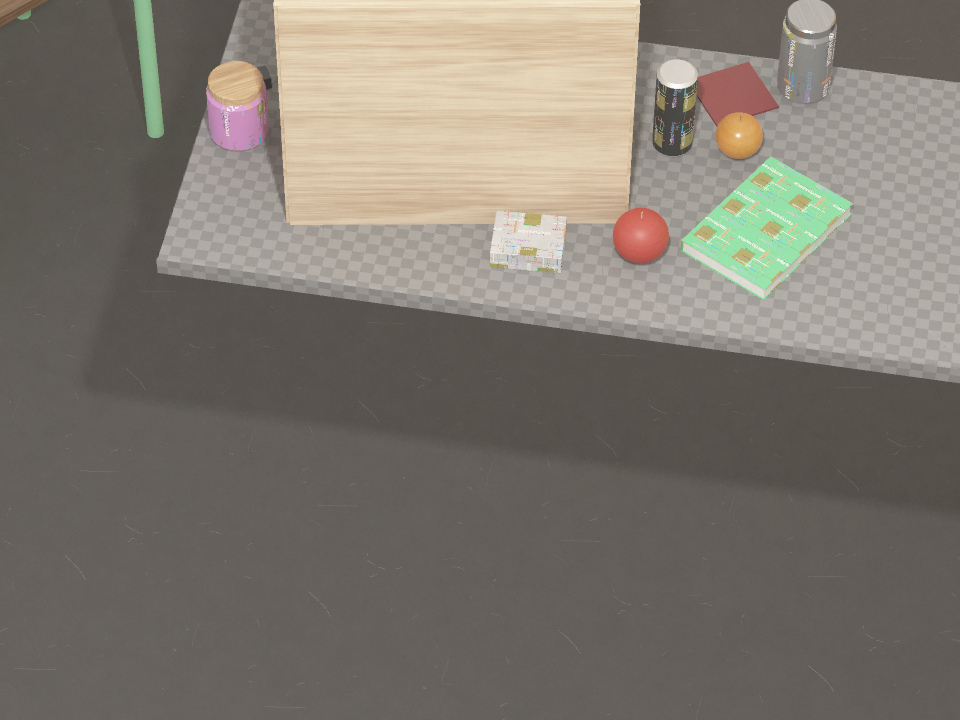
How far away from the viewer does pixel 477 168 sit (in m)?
4.113

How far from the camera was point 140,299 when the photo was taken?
5.251m

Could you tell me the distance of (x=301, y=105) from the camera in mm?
4023

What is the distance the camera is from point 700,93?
4341 mm

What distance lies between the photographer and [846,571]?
16.095ft

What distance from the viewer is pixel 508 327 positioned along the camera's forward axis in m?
5.216

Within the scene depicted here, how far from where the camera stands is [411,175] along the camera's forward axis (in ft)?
13.521

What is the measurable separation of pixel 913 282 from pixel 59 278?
5.531 ft

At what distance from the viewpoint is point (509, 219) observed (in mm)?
4158

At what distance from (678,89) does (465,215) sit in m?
0.317

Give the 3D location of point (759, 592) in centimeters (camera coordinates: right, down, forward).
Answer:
(41.9, 34.9, 488.0)

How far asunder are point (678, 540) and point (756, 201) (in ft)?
2.925

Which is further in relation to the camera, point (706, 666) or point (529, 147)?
point (706, 666)

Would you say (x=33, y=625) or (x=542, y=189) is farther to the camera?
(x=33, y=625)

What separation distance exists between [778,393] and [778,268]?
103.1cm

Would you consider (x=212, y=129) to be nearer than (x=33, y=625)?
Yes

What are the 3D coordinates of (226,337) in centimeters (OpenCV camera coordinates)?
(-40.5, -3.6, 520.0)
